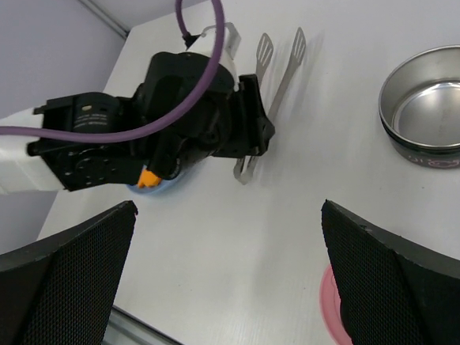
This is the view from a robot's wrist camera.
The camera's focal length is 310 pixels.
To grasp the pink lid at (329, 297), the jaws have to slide right.
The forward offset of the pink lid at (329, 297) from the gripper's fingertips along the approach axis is 21 millimeters.
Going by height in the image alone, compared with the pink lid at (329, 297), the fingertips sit higher.
